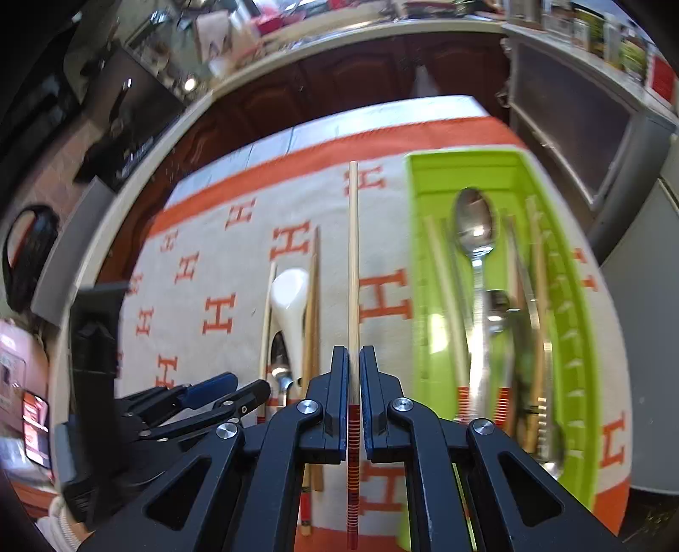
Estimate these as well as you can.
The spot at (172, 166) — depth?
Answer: In this image, the depth of the spot at (172, 166) is roughly 57.0 centimetres.
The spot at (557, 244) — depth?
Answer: In this image, the depth of the spot at (557, 244) is roughly 14.7 centimetres.
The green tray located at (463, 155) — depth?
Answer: In this image, the depth of the green tray located at (463, 155) is roughly 20.6 centimetres.
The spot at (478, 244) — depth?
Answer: In this image, the depth of the spot at (478, 244) is roughly 19.2 centimetres.
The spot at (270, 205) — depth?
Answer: In this image, the depth of the spot at (270, 205) is roughly 31.6 centimetres.
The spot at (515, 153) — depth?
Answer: In this image, the depth of the spot at (515, 153) is roughly 18.7 centimetres.
